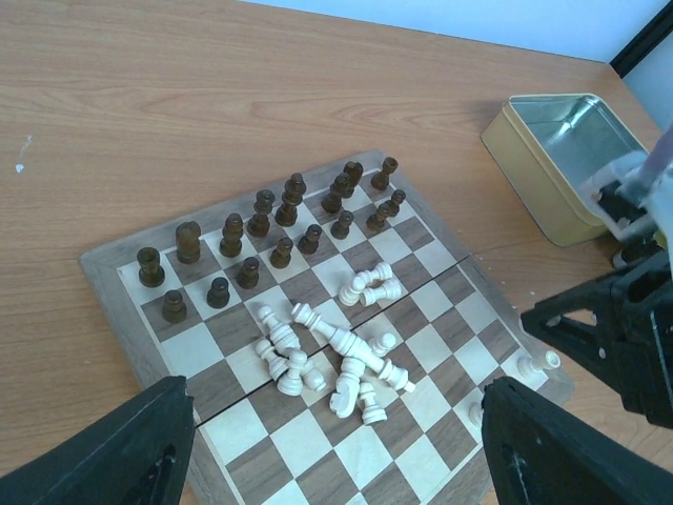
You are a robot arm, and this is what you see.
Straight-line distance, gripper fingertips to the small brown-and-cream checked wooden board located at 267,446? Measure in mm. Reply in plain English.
The gap from the gripper tips to the small brown-and-cream checked wooden board located at 267,446 is around 186 mm.
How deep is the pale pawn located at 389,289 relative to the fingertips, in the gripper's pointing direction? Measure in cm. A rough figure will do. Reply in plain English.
The axial distance from the jaws to the pale pawn located at 389,289 is 21 cm.
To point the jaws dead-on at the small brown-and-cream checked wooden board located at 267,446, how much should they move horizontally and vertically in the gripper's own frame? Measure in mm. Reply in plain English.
The sideways and vertical offset from the gripper's axis to the small brown-and-cream checked wooden board located at 267,446 is 43 mm to the left and 144 mm down.
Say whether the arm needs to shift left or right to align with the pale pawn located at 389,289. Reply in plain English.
Measured against the claw, the pale pawn located at 389,289 lies right.
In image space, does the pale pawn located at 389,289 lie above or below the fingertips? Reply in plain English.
In the photo, the pale pawn located at 389,289 is above the fingertips.
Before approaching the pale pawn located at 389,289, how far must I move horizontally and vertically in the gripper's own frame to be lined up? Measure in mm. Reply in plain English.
The in-plane displacement from the gripper axis to the pale pawn located at 389,289 amounts to 40 mm to the right and 89 mm down.
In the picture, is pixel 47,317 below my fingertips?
No.
